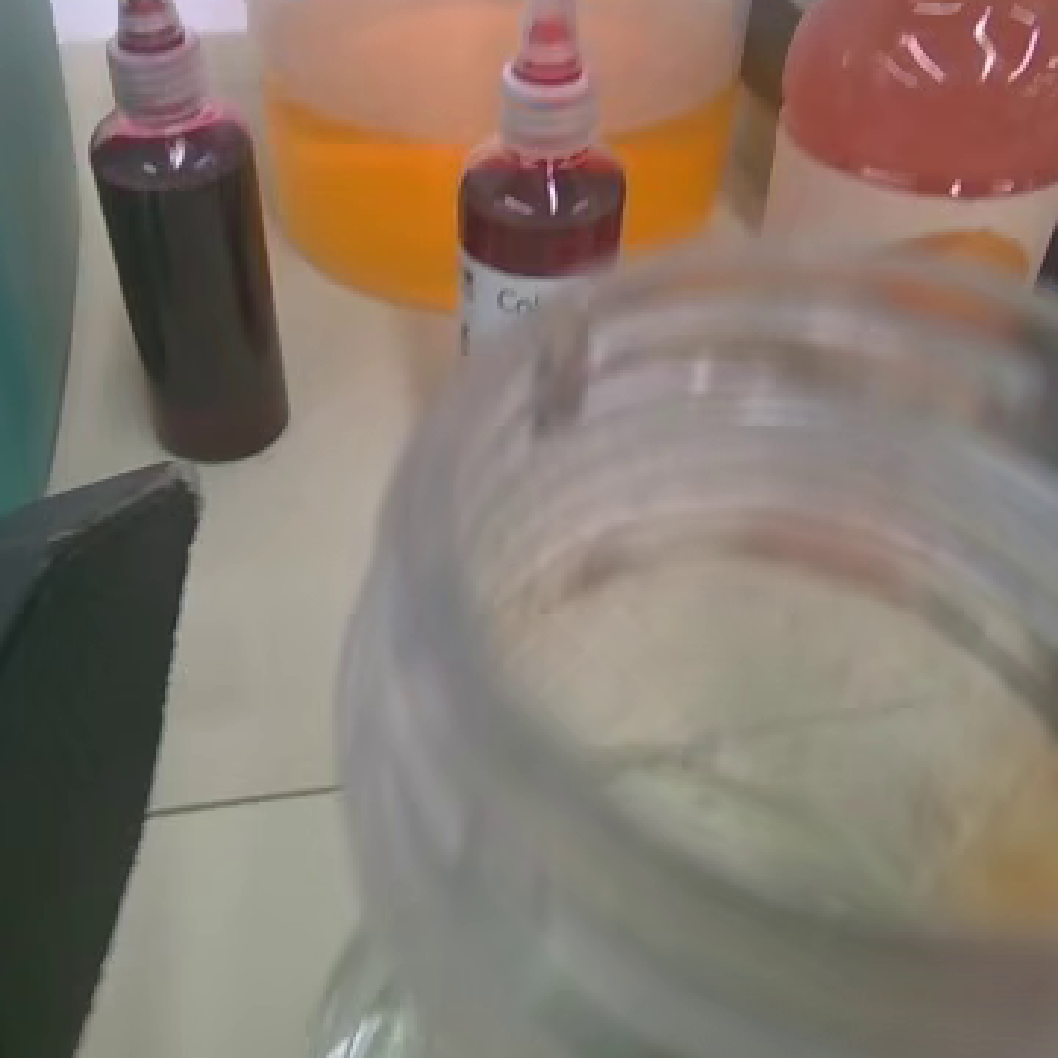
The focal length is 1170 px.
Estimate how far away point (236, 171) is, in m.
0.27
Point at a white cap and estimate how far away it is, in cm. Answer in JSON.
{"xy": [157, 72], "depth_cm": 25.7}
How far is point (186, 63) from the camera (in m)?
0.26
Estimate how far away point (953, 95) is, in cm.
22.1
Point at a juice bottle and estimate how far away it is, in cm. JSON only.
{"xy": [941, 86], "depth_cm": 22.0}
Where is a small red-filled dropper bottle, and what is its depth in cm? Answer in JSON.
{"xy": [177, 174], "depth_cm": 26.6}
